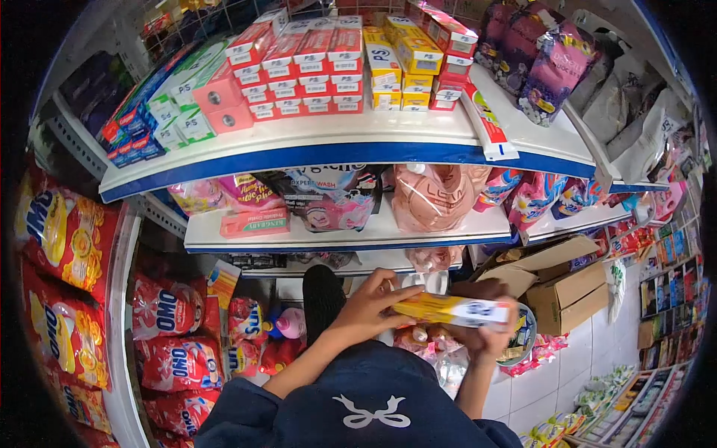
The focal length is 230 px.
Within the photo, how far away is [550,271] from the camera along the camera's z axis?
1.02m

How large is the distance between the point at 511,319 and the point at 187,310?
0.86m

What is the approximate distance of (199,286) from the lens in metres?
0.69

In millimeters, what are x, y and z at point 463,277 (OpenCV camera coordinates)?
(475, 256, 1043)

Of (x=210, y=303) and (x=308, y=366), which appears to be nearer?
(x=308, y=366)

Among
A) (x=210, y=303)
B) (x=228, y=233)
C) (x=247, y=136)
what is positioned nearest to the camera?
(x=247, y=136)

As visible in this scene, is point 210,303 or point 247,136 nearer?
point 247,136

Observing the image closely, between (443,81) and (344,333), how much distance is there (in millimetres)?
334

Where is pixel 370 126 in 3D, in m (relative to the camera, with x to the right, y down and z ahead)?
(0.004, -0.100, 0.219)

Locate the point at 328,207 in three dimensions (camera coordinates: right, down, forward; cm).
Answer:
(-7.1, -3.4, 42.4)

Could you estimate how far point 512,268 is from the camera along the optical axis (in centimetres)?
84.7

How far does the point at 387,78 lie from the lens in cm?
19.7

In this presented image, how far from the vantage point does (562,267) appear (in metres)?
1.04

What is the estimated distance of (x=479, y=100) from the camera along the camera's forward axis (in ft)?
0.73

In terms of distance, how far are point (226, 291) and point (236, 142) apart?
0.74 m

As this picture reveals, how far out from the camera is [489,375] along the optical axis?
0.883 ft

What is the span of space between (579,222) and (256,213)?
962 millimetres

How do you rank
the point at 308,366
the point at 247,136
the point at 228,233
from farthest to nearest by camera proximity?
the point at 228,233 → the point at 308,366 → the point at 247,136

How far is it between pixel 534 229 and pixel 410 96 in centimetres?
59.1

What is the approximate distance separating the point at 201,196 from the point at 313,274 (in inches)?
17.42

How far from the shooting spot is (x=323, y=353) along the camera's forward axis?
0.29 metres

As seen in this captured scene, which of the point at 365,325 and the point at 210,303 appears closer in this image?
the point at 365,325

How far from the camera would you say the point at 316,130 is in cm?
21.8
